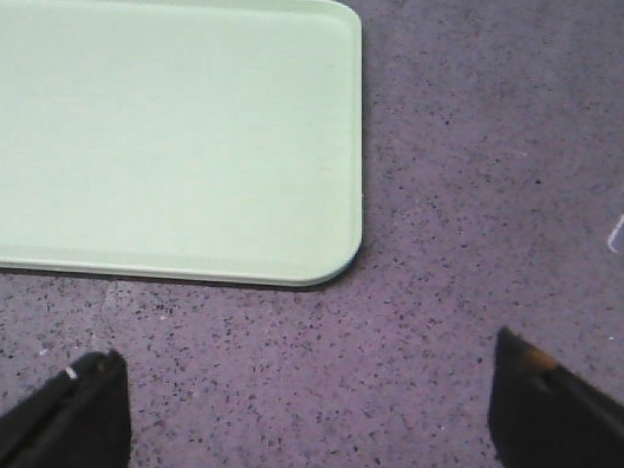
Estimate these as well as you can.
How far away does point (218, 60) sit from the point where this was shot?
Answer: 419 millimeters
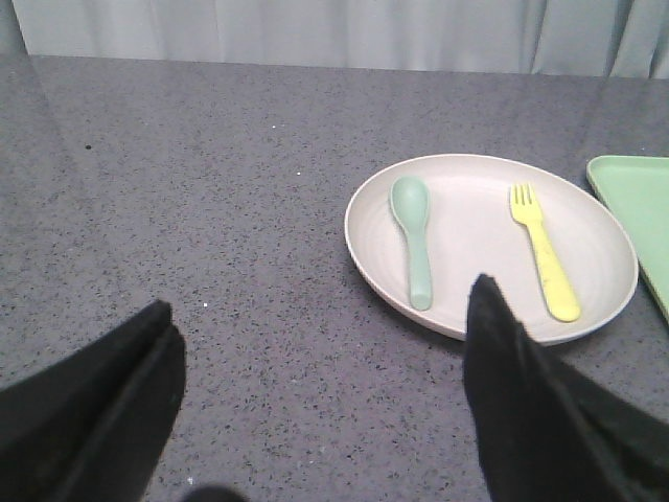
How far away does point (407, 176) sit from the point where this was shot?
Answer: 480 millimeters
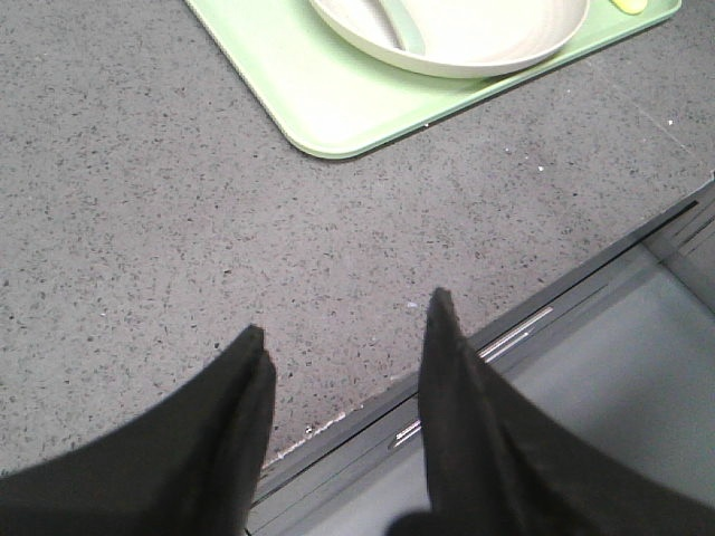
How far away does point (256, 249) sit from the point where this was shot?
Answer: 306 millimeters
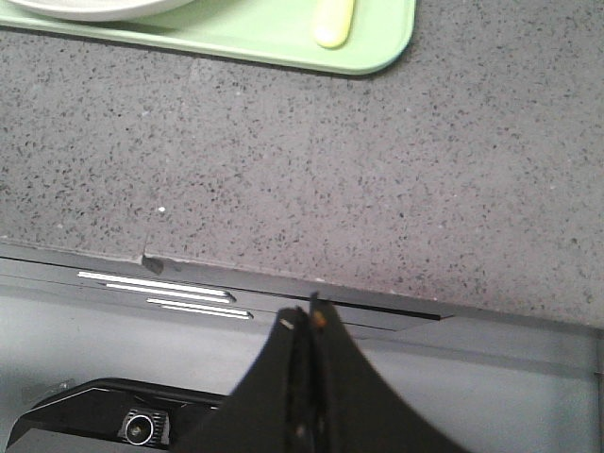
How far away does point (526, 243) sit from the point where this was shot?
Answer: 255 millimeters
